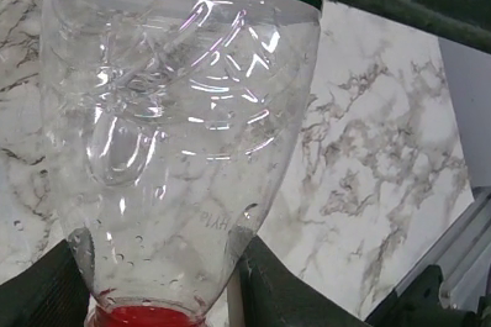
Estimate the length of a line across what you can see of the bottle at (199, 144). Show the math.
True span ≈ 5.2 cm
Opposite edges: (47, 137), (292, 149)
Span in pixels = √((292 − 47)² + (149 − 137)²) = 245 px
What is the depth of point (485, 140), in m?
0.70
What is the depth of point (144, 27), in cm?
9.7
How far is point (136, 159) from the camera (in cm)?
10.3
